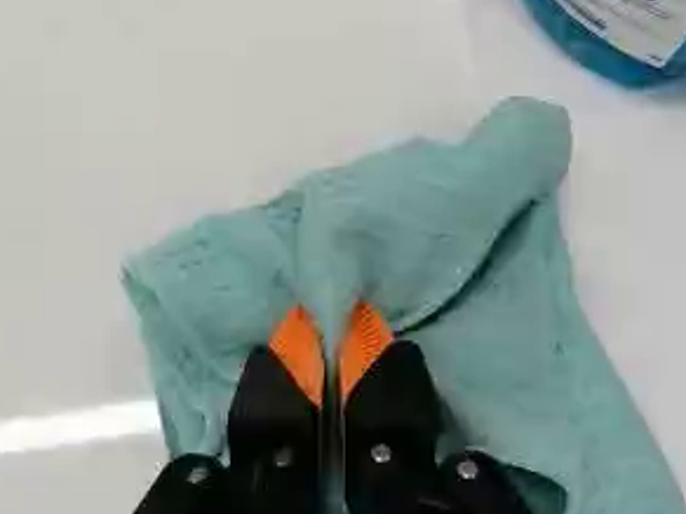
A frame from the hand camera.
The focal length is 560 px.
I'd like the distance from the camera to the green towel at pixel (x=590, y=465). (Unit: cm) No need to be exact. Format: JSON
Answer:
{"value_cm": 19}
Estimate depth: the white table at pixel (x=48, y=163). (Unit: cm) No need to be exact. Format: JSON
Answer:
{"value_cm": 25}
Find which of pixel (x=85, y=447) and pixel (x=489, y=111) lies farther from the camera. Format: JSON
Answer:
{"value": "pixel (x=489, y=111)"}
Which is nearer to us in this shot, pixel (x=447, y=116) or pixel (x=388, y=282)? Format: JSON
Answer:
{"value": "pixel (x=388, y=282)"}
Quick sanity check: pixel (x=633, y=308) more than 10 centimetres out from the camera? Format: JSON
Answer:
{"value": true}
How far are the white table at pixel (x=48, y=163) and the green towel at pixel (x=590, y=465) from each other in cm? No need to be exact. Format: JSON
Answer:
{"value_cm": 25}
